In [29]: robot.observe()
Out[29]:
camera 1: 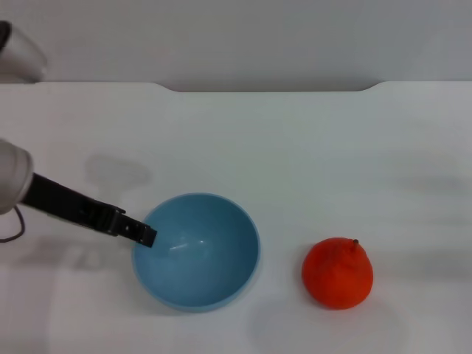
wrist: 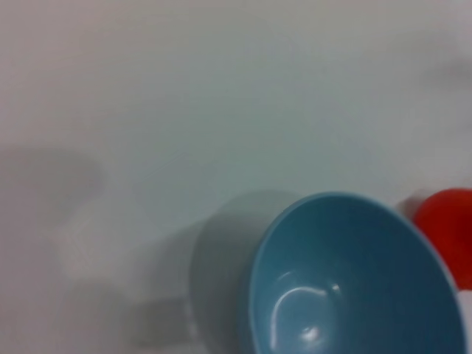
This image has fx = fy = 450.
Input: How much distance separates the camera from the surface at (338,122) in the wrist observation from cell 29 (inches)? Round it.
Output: 15
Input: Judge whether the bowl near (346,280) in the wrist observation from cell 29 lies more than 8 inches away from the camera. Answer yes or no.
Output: yes
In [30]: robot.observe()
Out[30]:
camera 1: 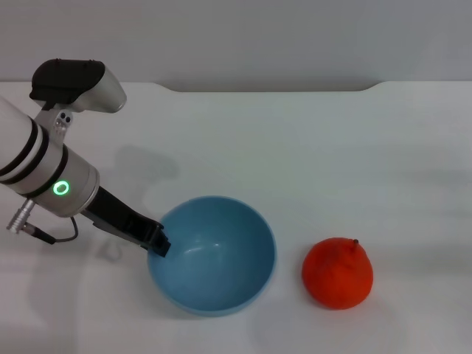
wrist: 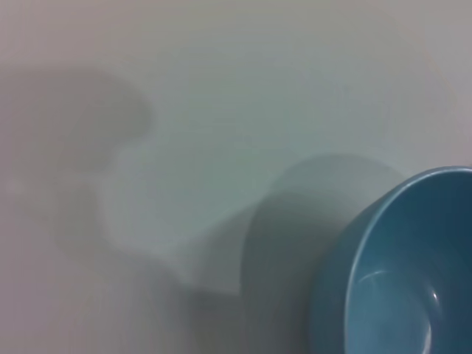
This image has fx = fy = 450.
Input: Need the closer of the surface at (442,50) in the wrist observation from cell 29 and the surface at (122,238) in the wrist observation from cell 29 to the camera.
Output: surface at (122,238) in the wrist observation from cell 29
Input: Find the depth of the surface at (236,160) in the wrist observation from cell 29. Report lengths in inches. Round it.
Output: 13
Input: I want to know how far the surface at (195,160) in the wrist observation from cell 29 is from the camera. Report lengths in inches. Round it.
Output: 13
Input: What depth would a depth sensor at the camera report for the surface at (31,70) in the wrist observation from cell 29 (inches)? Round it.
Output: 12
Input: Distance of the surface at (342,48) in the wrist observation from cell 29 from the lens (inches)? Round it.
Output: 17
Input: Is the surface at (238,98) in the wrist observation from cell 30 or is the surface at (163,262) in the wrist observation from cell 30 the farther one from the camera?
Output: surface at (238,98) in the wrist observation from cell 30
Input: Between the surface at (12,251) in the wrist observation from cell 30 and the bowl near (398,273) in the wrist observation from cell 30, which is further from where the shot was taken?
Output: bowl near (398,273) in the wrist observation from cell 30
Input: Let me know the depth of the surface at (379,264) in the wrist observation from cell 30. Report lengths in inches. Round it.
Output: 9
